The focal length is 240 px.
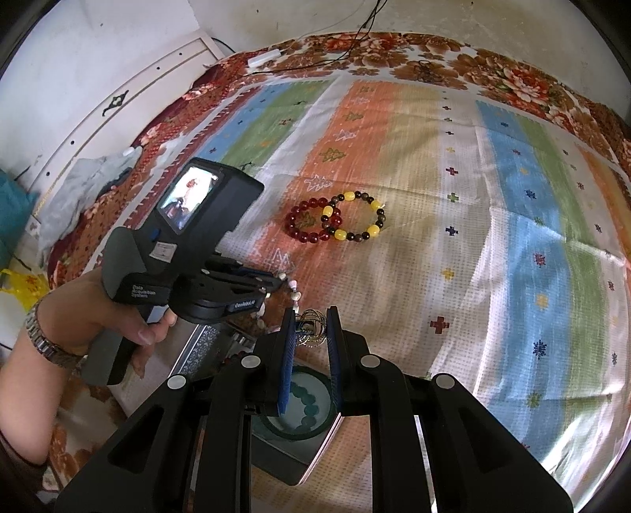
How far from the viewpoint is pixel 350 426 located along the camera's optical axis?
0.592 feet

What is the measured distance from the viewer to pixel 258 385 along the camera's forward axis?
0.070 m

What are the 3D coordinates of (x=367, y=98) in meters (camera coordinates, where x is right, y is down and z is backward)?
(0.120, -0.358, -0.449)

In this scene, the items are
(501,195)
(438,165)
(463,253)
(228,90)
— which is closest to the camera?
(463,253)

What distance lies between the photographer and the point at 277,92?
0.560m

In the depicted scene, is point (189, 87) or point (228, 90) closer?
point (228, 90)

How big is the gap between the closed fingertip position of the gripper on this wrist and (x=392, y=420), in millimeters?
80

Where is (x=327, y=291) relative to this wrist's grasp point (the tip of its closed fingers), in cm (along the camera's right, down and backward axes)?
(1.3, -0.2, -12.8)

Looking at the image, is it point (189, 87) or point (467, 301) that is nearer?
point (467, 301)

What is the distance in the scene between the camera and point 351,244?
0.282m

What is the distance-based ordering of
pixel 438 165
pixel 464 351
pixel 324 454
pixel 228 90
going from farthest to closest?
pixel 228 90 > pixel 438 165 > pixel 464 351 > pixel 324 454

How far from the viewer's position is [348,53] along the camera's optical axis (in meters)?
0.612

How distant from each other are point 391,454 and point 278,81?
839 millimetres

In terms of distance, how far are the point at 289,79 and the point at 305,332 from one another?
29.86 inches

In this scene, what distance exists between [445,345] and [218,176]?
23.8cm

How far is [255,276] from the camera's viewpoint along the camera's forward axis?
0.240 meters

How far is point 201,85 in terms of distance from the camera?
2.445ft

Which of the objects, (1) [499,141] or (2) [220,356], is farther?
(1) [499,141]

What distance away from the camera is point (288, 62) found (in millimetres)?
672

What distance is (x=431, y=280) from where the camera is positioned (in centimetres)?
23.8

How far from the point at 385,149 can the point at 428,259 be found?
0.204 m

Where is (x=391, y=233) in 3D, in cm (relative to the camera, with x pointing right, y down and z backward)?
(9.1, -3.0, -27.7)

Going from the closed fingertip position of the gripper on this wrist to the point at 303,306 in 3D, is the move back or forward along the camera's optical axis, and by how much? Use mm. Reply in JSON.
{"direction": "forward", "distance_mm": 126}

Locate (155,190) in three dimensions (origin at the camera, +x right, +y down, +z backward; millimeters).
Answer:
(-355, -154, -444)

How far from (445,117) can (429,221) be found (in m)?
0.288

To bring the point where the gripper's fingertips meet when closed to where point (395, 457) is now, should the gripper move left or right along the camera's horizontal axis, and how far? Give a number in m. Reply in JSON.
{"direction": "right", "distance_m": 0.018}

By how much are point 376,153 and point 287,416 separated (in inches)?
14.81
